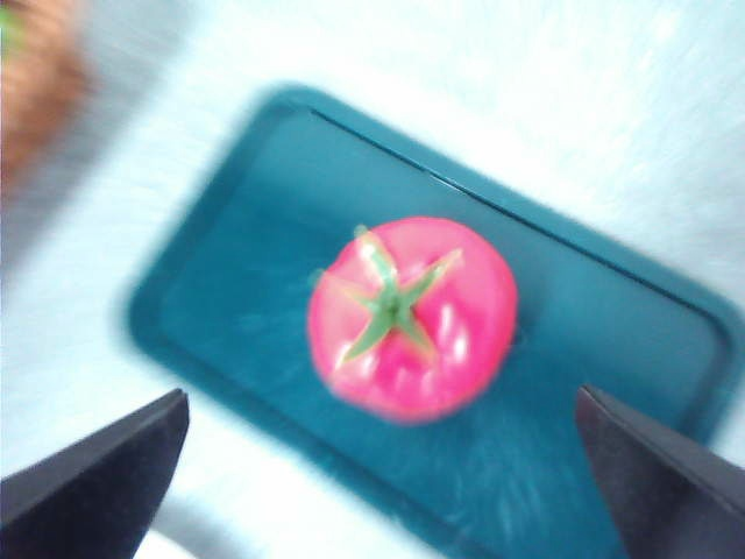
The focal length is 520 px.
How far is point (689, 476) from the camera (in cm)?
8.3
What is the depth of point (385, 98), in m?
0.277
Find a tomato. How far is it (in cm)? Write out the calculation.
Pixel: (412, 309)
Edges: (370, 410), (454, 222)
Apparent size = sqrt((454 - 370)**2 + (410 - 222)**2) = 206 px
Actual size ~ 7.5 cm
Distance from the camera = focal length * actual size / apparent size = 520 * 7.5 / 206 = 18.9 cm
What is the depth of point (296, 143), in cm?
27.4
